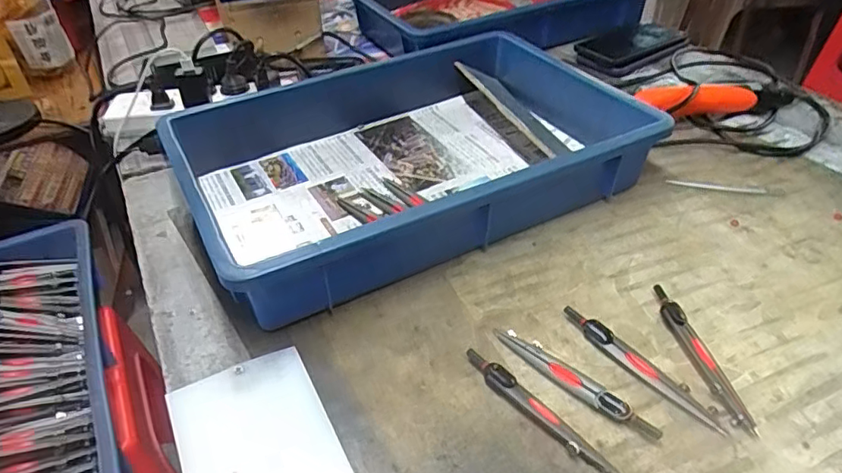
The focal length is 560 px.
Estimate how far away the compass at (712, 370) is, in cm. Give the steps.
Opposite edges: (653, 286), (752, 436)
Real span ≈ 13.1 cm
Span in the image = √((752 − 653)² + (436 − 286)²) = 180 px
Depth = focal length × real span ÷ span in the image = 560 × 13.1 ÷ 180 = 40.8 cm
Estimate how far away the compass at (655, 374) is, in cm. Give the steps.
Opposite edges: (564, 308), (725, 435)
Real span ≈ 14.8 cm
Span in the image = √((725 − 564)² + (435 − 308)²) = 205 px
Depth = focal length × real span ÷ span in the image = 560 × 14.8 ÷ 205 = 40.4 cm
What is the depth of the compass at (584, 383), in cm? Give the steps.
Opposite edges: (493, 331), (661, 438)
Real span ≈ 14.1 cm
Span in the image = √((661 − 493)² + (438 − 331)²) = 199 px
Depth = focal length × real span ÷ span in the image = 560 × 14.1 ÷ 199 = 39.7 cm
